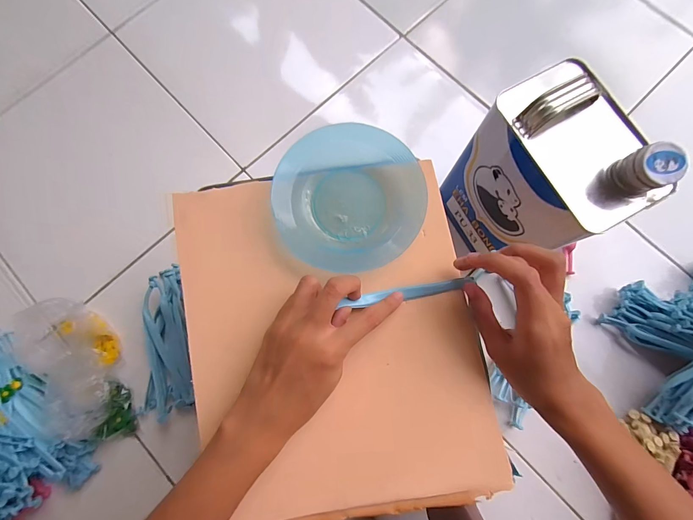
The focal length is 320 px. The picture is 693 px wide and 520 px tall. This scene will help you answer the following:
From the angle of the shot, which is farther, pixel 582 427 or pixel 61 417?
pixel 61 417

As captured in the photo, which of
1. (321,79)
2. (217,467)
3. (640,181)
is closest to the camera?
(217,467)

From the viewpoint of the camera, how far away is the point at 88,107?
2.759ft

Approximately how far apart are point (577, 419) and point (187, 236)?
34.0 centimetres

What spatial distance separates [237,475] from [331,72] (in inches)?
48.51

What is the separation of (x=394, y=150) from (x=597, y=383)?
515mm

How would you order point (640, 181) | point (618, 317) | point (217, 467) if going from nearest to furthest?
1. point (217, 467)
2. point (640, 181)
3. point (618, 317)

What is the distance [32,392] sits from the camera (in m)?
0.465

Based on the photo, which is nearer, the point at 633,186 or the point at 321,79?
the point at 633,186

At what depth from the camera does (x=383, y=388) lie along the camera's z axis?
266 mm

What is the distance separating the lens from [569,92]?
0.305 meters

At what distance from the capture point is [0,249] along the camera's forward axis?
1.769 ft

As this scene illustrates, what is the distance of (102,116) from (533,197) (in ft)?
3.483

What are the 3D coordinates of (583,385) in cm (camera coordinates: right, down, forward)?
(17.5, 9.2, 23.8)

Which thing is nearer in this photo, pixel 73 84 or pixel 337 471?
pixel 337 471

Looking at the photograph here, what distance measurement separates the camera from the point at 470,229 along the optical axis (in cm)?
49.4

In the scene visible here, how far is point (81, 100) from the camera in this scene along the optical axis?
2.703 feet

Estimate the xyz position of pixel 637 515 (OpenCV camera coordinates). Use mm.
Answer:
(201, 176, 224)

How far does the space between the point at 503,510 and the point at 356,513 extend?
0.345 meters

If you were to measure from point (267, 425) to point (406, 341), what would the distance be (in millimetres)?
126

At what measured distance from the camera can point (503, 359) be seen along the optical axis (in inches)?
9.47

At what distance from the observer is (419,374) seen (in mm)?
269

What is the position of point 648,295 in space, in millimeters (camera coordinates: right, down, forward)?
(450, 53, 482)
